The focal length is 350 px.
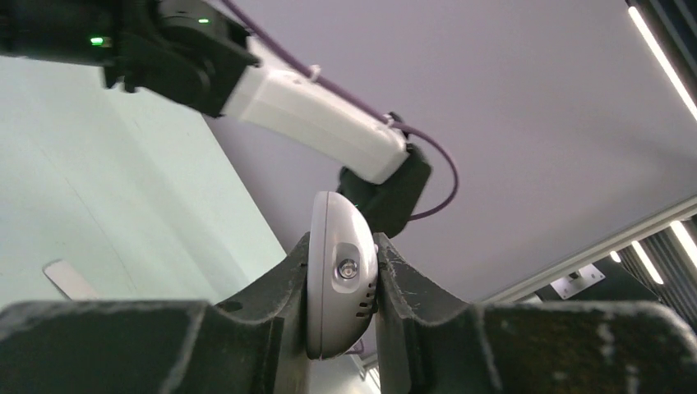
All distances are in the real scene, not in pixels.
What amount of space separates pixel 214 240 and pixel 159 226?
12.0cm

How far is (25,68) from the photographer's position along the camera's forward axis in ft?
1.64

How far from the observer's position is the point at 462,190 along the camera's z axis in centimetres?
82.3

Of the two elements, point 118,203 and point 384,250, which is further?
point 118,203

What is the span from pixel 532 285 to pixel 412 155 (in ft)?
2.13

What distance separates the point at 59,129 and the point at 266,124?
397 mm

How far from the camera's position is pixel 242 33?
10.86 inches

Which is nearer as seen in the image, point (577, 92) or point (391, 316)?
point (391, 316)

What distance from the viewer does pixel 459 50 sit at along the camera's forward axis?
30.95 inches

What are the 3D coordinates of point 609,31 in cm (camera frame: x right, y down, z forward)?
(53.6, -34.5, 72.6)

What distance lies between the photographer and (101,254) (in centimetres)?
44.6

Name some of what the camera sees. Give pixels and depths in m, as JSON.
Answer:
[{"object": "remote", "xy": [341, 279], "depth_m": 0.091}]

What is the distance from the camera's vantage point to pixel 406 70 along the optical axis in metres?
0.81

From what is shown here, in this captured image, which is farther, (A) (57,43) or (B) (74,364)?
(A) (57,43)

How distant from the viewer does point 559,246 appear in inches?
31.53

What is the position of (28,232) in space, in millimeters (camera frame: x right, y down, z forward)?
(-355, 39, 385)

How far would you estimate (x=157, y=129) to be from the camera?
2.270ft

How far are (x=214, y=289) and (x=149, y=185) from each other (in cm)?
20.6
